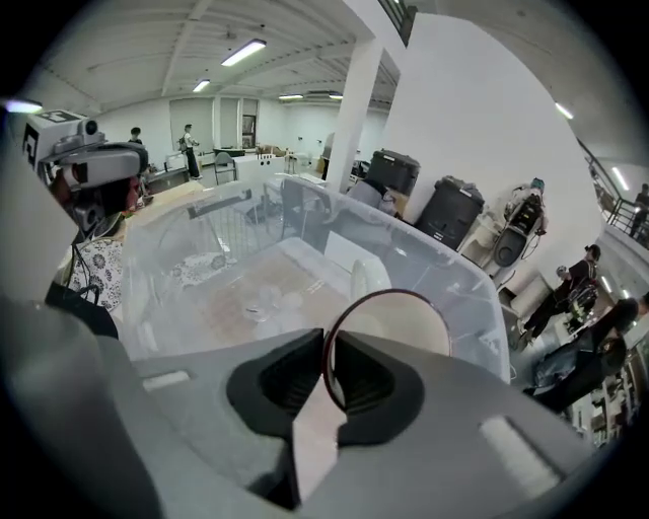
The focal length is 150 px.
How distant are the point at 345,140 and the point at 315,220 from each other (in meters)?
1.662

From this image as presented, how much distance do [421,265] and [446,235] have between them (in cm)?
168.1

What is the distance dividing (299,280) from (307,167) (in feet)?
19.538

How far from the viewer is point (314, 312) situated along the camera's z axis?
434 mm

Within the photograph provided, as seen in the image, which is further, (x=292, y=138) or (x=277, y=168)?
(x=292, y=138)

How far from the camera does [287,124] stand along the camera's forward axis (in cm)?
470.0

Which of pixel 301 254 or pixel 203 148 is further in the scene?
pixel 203 148

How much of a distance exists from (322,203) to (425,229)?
5.681 ft

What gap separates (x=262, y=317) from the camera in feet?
1.279

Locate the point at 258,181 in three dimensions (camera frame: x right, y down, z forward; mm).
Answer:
(-193, -203, 375)

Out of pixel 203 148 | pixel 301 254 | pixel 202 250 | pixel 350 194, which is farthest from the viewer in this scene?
pixel 203 148

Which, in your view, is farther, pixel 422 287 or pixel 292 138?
pixel 292 138

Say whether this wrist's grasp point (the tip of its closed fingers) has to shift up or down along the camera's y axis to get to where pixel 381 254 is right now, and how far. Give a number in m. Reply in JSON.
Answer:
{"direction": "up", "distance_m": 0.055}

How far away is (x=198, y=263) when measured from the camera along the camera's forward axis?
37.1cm

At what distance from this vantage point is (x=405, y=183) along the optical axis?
1.601 metres

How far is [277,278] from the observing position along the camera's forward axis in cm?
50.1

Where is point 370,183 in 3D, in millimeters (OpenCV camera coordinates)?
(389, -667, 1321)

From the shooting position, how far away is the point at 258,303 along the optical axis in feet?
1.375

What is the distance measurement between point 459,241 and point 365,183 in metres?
1.316

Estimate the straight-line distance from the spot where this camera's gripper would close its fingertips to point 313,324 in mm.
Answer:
329

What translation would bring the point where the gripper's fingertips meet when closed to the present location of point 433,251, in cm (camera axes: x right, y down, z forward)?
(23.0, -6.1, 18.4)

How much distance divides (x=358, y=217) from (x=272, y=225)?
312mm

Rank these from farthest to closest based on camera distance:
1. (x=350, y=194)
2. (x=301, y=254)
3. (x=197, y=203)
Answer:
(x=350, y=194), (x=301, y=254), (x=197, y=203)

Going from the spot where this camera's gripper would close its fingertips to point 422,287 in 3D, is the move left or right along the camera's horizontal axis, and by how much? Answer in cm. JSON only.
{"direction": "right", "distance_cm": 23.2}

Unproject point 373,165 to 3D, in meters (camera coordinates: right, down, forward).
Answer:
(0.549, -1.100, 1.677)

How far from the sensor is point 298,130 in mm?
4698

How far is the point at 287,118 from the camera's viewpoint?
4.532 metres
